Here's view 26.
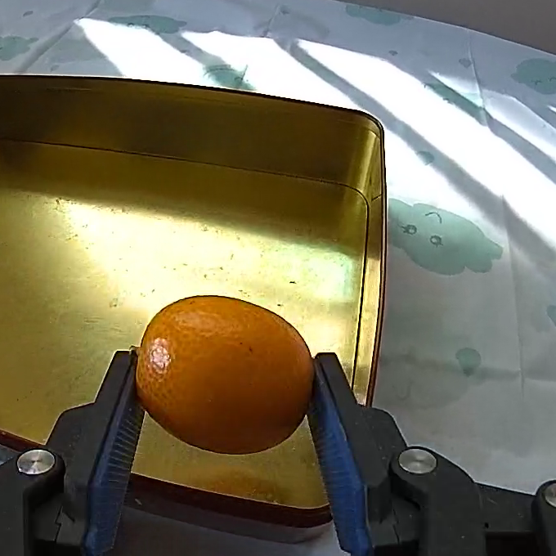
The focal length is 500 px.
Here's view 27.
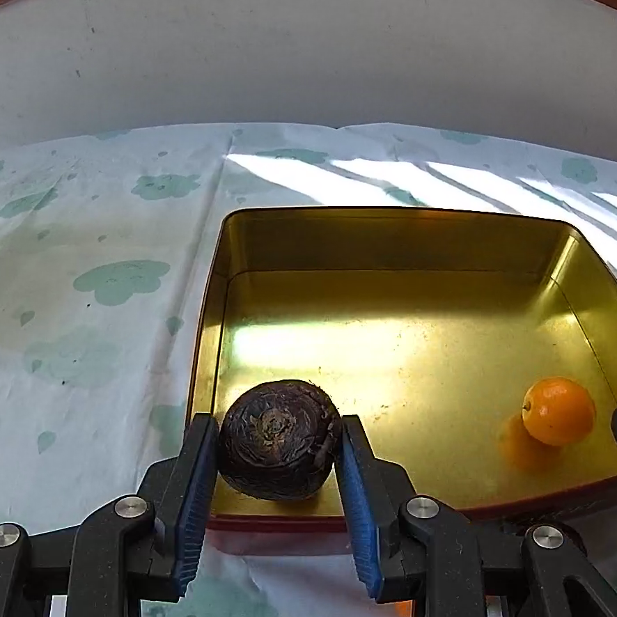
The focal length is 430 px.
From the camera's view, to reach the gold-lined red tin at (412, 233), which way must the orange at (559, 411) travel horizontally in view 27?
left
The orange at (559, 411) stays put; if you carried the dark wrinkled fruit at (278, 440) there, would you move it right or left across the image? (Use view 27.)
right
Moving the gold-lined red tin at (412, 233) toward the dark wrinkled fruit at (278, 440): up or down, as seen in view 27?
down
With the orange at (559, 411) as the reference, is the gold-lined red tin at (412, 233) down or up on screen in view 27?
up
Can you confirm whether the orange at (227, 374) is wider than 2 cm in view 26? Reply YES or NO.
YES
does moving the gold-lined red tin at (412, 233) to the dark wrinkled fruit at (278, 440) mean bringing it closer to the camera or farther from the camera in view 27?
closer
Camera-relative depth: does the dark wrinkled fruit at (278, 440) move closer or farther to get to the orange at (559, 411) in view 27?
farther
